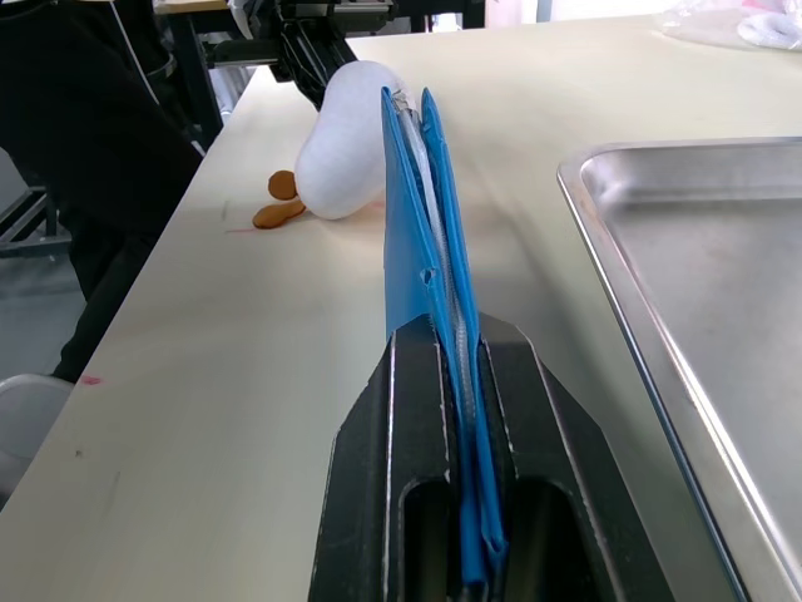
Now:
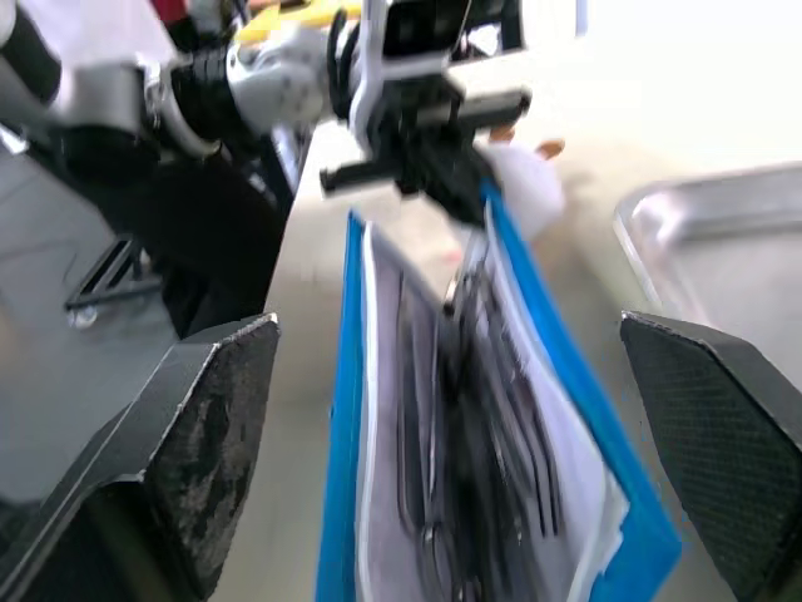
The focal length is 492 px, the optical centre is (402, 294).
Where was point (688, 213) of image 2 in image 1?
[632, 180]
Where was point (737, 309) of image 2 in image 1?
[676, 277]
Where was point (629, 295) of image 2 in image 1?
[565, 255]
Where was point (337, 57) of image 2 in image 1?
out of view
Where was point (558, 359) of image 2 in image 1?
moved
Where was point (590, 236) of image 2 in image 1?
[530, 196]
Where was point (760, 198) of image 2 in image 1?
[704, 173]
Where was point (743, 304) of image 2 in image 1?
[682, 273]
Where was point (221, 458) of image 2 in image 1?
on the gripper
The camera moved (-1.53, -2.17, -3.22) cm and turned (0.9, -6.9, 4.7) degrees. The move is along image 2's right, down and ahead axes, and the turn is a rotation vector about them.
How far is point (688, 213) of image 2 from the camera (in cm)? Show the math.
Same point in image 1: (632, 180)
Lens distortion: small
Corrected for the turn = (632, 180) rotated by (-0.9, 6.9, -4.7) degrees = (697, 159)
Parallax in y = 159 - 213 = -54 px
Pixels from centre = 159 - 294 = -135 px
Depth = (focal length · move down - pixels from centre · move ahead) / parallax = (492 · (-2.17) - (-135) · (-3.22)) / (-54) = (-1067.64 - 434.7) / (-54) = -1502.34 / (-54) = 27.8 cm
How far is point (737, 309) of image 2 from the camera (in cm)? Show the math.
Same point in image 1: (676, 277)
Lens distortion: small
Corrected for the turn = (676, 277) rotated by (-0.9, 6.9, -4.7) degrees = (757, 257)
Parallax in y = 257 - 309 = -52 px
Pixels from centre = 257 - 294 = -37 px
Depth = (focal length · move down - pixels from centre · move ahead) / parallax = (492 · (-2.17) - (-37) · (-3.22)) / (-52) = (-1067.64 - 119.14) / (-52) = -1186.78 / (-52) = 22.8 cm
